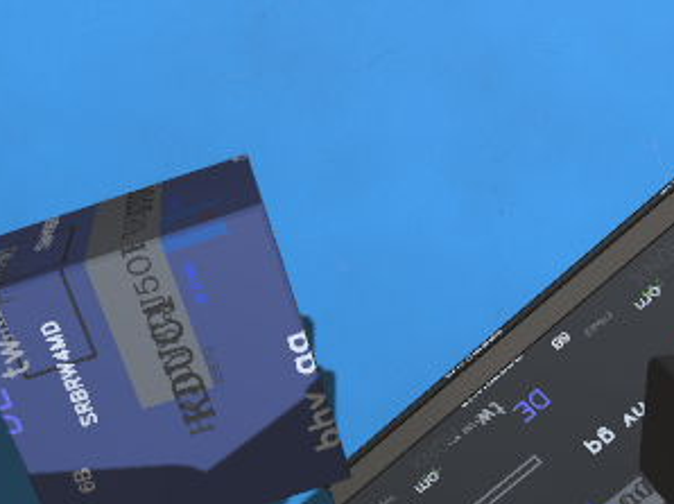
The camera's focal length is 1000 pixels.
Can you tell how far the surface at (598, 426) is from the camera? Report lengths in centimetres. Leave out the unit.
23.6
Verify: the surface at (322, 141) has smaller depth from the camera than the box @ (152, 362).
No.
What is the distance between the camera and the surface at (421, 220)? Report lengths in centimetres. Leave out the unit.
22.8
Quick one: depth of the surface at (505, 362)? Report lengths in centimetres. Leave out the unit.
23.2
